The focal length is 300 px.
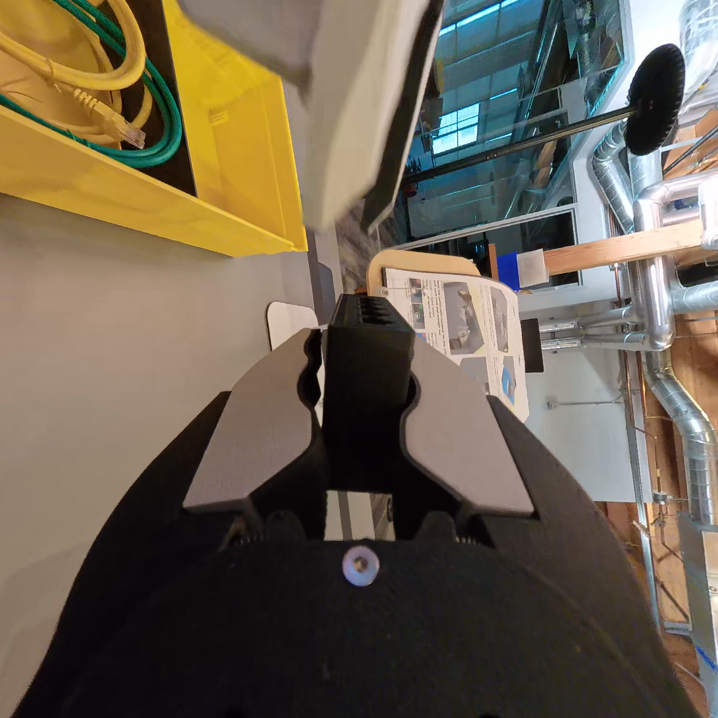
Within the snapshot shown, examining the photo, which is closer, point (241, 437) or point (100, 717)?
point (100, 717)

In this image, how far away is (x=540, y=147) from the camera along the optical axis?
4435 millimetres

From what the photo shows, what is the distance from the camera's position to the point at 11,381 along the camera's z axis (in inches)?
7.58

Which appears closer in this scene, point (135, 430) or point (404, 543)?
point (404, 543)

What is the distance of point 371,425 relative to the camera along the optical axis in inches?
3.56

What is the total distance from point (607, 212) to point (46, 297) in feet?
15.28

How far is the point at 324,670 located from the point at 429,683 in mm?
14

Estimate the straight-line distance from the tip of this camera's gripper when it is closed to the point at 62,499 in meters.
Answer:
0.24

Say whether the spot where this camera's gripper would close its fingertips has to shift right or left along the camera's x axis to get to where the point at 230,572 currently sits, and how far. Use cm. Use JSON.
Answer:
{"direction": "left", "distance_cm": 2.1}

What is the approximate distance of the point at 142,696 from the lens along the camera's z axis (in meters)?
0.04

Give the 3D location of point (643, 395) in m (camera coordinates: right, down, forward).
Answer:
(3.263, 0.422, 3.452)

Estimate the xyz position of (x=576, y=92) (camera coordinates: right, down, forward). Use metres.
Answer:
(2.301, -2.828, 3.193)

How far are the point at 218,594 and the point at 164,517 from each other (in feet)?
0.07

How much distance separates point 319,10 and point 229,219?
0.22m

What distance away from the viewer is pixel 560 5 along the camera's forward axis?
12.746 ft

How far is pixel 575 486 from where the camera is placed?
0.217 ft

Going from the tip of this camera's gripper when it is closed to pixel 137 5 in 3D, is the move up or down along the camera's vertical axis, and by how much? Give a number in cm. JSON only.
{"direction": "up", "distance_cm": 27.9}

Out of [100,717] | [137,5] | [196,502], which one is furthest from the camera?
[137,5]

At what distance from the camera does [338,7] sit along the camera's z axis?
0.06m

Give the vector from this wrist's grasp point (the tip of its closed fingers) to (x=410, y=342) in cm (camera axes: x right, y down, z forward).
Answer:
(1.4, 0.5, -5.8)

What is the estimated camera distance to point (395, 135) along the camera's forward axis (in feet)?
0.47

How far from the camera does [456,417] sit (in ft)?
0.27

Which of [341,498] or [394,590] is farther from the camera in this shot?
[341,498]

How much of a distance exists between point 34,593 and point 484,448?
29.1 centimetres

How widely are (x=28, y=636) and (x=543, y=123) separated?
5.67 meters

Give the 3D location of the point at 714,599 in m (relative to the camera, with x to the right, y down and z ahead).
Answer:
(2.912, 1.969, 2.465)

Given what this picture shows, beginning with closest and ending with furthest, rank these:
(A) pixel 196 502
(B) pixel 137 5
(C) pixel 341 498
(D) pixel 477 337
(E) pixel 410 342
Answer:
(A) pixel 196 502 → (E) pixel 410 342 → (B) pixel 137 5 → (D) pixel 477 337 → (C) pixel 341 498
